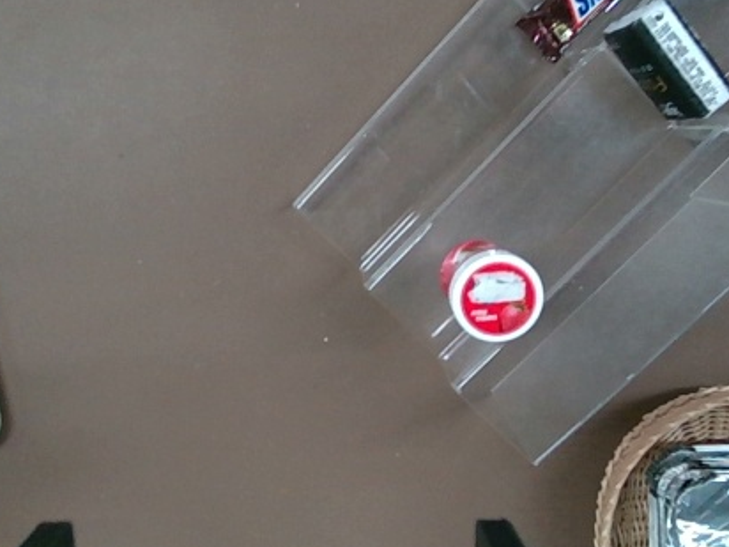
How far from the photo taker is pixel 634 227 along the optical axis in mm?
434

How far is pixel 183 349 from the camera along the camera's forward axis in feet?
1.96

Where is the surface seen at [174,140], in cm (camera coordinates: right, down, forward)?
(-16.1, -11.2, 56.8)

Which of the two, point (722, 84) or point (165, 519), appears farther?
point (165, 519)

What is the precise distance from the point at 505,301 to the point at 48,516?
1.599 feet

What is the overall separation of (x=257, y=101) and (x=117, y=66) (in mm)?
120

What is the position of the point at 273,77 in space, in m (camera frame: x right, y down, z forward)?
(-0.076, -0.161, 0.560)

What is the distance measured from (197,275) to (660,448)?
1.364 ft

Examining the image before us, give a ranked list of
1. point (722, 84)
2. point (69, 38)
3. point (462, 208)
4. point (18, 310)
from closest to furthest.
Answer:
1. point (722, 84)
2. point (462, 208)
3. point (69, 38)
4. point (18, 310)

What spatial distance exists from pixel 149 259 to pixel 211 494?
0.740 ft

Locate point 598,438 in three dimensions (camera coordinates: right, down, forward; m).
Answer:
(0.206, 0.146, 0.611)

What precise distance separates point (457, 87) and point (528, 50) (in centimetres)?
6.2

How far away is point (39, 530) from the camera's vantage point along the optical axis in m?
0.13

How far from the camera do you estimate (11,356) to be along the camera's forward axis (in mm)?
598

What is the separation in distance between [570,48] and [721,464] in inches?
13.43

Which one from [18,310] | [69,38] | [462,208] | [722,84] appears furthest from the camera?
[18,310]

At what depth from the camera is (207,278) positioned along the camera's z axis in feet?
1.93

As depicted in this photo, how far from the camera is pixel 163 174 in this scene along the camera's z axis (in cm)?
57.2

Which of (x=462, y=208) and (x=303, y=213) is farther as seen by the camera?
(x=303, y=213)

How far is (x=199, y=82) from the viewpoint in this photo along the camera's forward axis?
560mm

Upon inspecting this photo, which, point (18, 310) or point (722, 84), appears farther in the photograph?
point (18, 310)

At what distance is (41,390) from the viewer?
603mm

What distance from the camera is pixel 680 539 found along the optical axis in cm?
54.9
